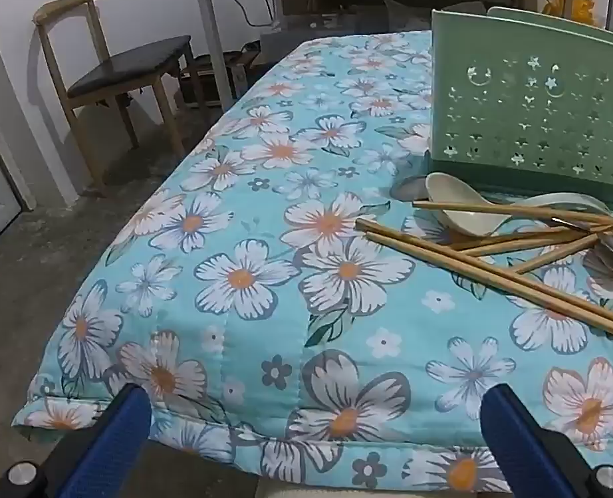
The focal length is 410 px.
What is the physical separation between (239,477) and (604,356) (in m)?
0.61

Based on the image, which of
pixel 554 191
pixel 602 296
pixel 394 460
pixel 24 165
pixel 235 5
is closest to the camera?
pixel 394 460

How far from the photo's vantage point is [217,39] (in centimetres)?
110.0

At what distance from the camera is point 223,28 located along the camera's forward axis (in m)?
1.90

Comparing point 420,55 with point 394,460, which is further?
point 420,55

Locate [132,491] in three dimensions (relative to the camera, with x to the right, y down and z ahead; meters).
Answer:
(-0.317, 0.430, 0.593)

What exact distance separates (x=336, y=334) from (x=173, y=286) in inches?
4.59

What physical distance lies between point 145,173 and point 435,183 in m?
1.31

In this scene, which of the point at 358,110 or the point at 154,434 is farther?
the point at 358,110

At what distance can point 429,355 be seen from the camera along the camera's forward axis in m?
0.20

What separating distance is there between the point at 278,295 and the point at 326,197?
0.337 feet

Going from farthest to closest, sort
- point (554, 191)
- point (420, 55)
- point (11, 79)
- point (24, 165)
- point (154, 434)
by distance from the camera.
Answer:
point (24, 165)
point (11, 79)
point (420, 55)
point (554, 191)
point (154, 434)

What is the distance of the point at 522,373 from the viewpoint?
0.19m

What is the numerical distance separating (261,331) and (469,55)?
227 millimetres

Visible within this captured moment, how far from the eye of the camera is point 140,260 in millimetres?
282

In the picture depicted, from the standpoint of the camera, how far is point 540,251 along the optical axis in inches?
9.87

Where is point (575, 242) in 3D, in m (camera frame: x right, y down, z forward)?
(0.190, -0.008, 0.245)

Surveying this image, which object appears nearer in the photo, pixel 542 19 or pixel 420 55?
pixel 542 19

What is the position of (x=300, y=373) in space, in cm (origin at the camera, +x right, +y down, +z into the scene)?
(-0.3, 6.7, 21.3)

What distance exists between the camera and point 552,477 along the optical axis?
62 millimetres

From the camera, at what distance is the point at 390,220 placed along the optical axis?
0.925ft

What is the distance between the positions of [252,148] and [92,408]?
10.48 inches

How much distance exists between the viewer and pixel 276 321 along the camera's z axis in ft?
0.75
